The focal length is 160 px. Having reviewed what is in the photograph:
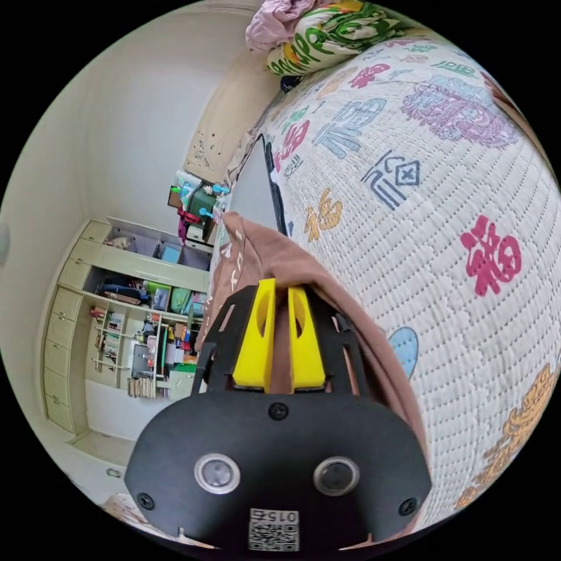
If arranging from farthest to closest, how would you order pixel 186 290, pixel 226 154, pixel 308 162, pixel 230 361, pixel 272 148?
pixel 186 290, pixel 226 154, pixel 272 148, pixel 308 162, pixel 230 361

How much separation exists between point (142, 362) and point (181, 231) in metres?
2.05

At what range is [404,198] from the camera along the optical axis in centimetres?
11.4

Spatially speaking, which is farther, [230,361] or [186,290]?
[186,290]

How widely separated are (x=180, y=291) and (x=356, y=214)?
9.345ft

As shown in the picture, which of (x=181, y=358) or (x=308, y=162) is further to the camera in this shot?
(x=181, y=358)

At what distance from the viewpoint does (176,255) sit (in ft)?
8.62

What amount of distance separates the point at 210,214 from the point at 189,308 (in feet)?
4.88

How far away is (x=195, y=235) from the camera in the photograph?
2.03 metres

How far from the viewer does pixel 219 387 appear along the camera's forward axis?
0.184ft

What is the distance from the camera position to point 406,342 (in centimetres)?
9.9

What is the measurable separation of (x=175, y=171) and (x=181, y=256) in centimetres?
157.4

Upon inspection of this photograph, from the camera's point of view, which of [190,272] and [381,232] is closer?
[381,232]

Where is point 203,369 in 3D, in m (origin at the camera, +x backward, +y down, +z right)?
(-0.063, 0.037, -0.034)

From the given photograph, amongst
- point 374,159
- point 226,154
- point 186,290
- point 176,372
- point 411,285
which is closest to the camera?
point 411,285

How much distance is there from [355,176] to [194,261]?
3311 mm

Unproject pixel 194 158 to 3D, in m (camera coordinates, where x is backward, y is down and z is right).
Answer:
(-1.448, -1.494, -1.016)

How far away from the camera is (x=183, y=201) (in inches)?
66.27

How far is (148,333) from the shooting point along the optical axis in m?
2.03

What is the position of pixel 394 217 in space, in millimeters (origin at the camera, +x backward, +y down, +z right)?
(-122, -63, 104)

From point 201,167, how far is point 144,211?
131.2 centimetres

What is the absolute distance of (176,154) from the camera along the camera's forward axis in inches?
54.44

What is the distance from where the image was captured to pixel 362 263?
14.7 centimetres
